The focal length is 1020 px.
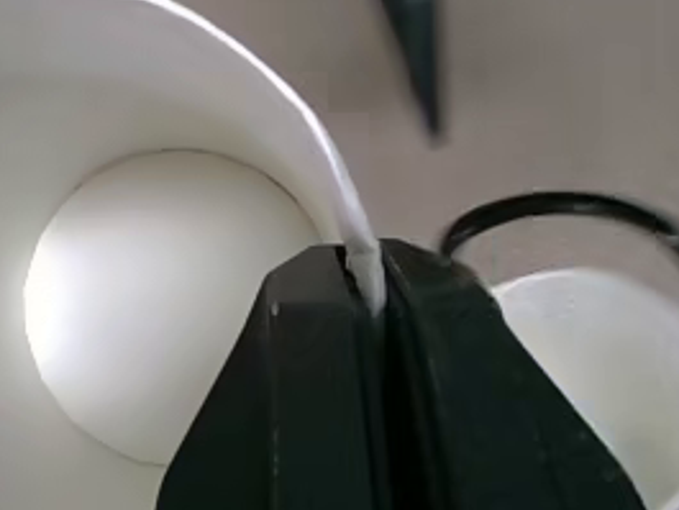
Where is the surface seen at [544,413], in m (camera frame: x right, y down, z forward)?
(0.014, 0.011, 0.071)

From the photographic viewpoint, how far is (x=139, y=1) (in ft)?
0.265

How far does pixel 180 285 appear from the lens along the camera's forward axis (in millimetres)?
151

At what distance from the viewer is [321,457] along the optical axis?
2.59 inches

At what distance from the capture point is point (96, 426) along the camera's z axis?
0.513 feet

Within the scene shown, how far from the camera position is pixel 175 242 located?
151mm

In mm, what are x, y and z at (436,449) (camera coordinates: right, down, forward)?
(6, 13, 68)

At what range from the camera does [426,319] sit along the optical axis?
77 mm

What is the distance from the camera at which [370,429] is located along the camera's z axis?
7.0cm

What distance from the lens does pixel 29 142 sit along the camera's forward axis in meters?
0.134

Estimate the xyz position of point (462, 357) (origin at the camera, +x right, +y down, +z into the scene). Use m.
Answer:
(0.009, 0.007, 0.074)

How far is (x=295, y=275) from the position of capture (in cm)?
8.6
